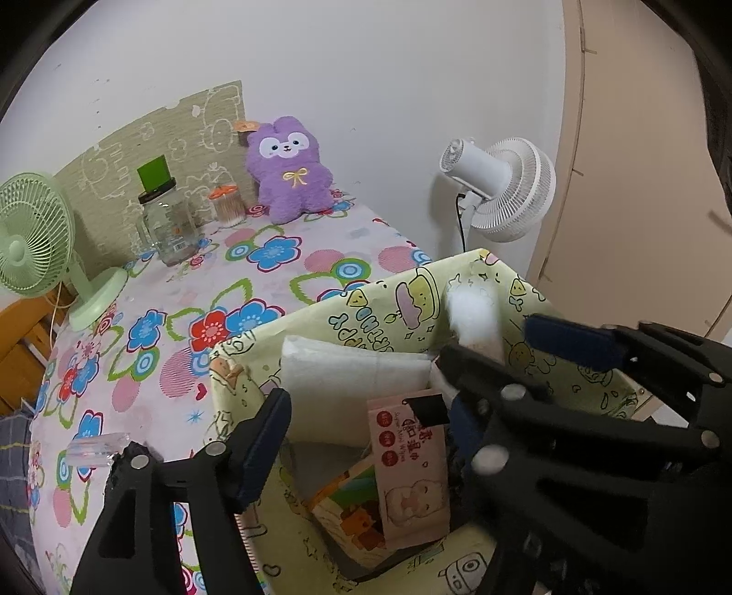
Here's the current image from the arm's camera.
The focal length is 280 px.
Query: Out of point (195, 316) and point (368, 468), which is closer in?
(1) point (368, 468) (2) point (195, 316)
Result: 1
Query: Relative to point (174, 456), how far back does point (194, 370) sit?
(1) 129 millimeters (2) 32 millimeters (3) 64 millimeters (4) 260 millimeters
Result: 3
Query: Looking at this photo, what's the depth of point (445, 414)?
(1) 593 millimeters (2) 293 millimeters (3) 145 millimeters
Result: 3
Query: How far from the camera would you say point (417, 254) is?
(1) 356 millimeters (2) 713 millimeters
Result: 1
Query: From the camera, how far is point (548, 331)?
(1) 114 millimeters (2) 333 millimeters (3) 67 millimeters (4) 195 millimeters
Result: 1
